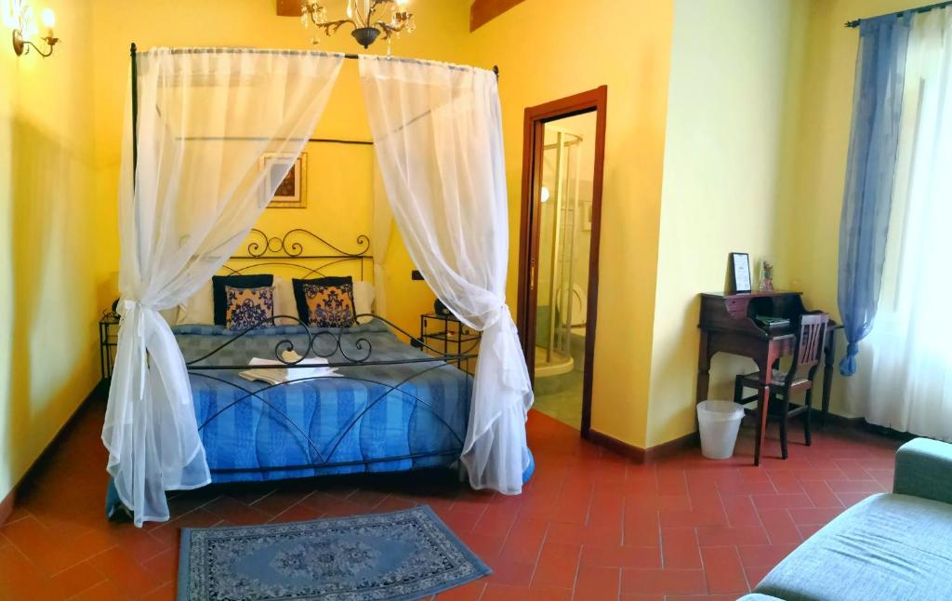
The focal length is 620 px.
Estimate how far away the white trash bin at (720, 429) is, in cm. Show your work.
Opposite edges: (720, 400), (720, 460)
Physical size ~ 33.7 cm
Apparent size = 460 - 400 = 60 px
Depth = focal length * physical size / apparent size = 620 * 33.7 / 60 = 348.2 cm
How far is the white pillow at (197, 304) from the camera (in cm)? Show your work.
Opposite edges: (210, 278), (209, 324)
Physical size ~ 31.6 cm
Apparent size = sqrt((210 - 209)**2 + (324 - 278)**2) = 46 px
Depth = focal length * physical size / apparent size = 620 * 31.6 / 46 = 425.9 cm
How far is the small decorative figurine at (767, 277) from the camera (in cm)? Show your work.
Opposite edges: (764, 260), (766, 291)
Physical size ~ 20.3 cm
Apparent size = sqrt((766 - 764)**2 + (291 - 260)**2) = 31 px
Depth = focal length * physical size / apparent size = 620 * 20.3 / 31 = 406.0 cm
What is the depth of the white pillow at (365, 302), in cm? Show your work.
Opposite edges: (363, 281), (366, 323)
Physical size ~ 32.4 cm
Apparent size = sqrt((366 - 363)**2 + (323 - 281)**2) = 42 px
Depth = focal length * physical size / apparent size = 620 * 32.4 / 42 = 478.3 cm
